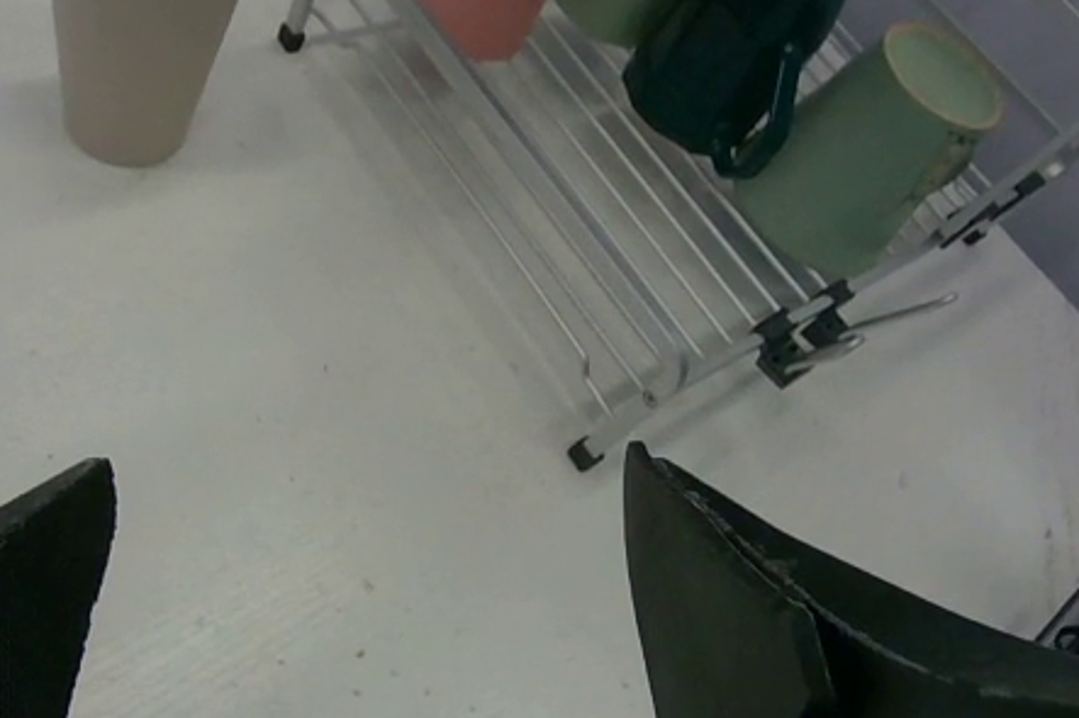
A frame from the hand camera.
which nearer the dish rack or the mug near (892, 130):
mug
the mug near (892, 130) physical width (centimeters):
8.0
